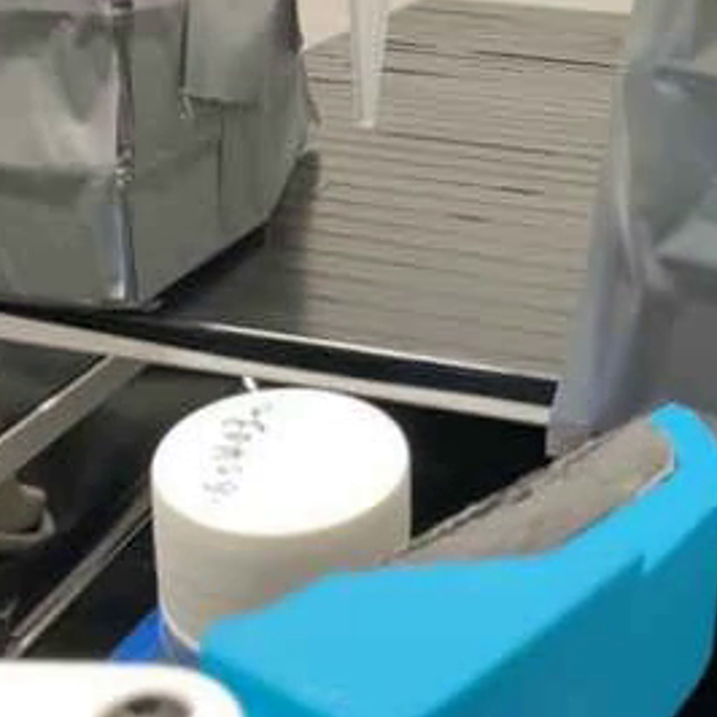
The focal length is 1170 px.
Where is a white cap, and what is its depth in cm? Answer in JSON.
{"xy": [281, 486], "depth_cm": 17.3}
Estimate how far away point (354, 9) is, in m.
0.21
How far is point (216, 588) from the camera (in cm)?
16.9
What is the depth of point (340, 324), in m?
0.29
